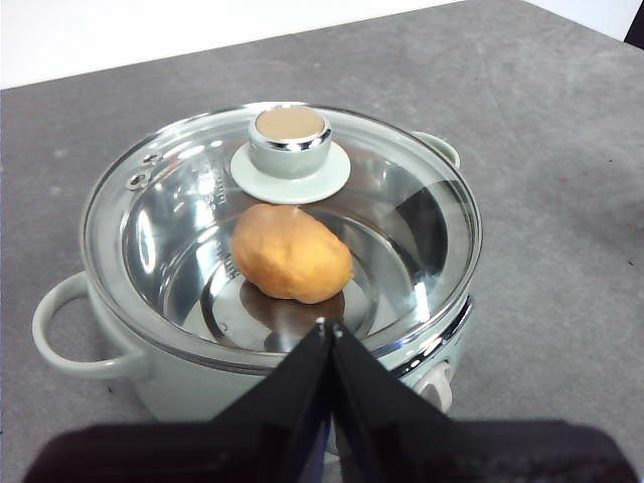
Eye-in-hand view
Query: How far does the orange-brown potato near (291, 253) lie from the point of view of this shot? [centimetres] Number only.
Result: 30.5
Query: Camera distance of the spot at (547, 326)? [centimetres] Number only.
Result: 40.0
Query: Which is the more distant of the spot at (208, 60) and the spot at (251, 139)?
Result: spot at (208, 60)
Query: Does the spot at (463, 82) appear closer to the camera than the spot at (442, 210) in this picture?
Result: no
